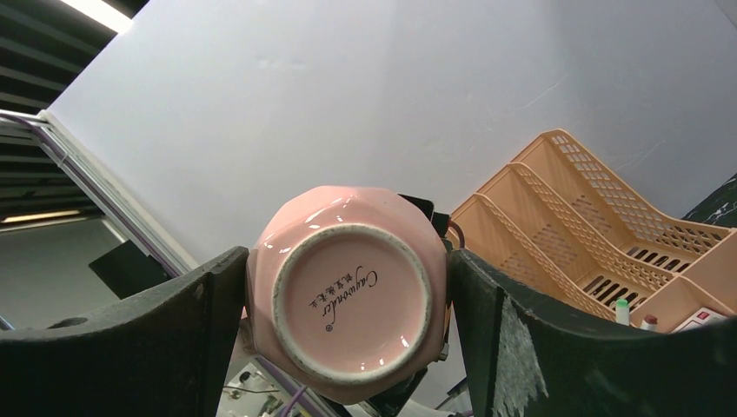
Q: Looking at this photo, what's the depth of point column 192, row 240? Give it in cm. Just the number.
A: 73.1
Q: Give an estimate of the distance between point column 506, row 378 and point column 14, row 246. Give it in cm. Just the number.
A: 408.3
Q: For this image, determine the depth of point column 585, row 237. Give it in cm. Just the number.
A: 64.2
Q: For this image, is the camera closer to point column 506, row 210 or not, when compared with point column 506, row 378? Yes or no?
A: No.
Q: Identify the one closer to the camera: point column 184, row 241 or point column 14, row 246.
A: point column 184, row 241
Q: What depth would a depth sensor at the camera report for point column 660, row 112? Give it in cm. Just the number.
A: 67.4
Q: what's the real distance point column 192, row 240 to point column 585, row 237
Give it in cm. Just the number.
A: 72.0
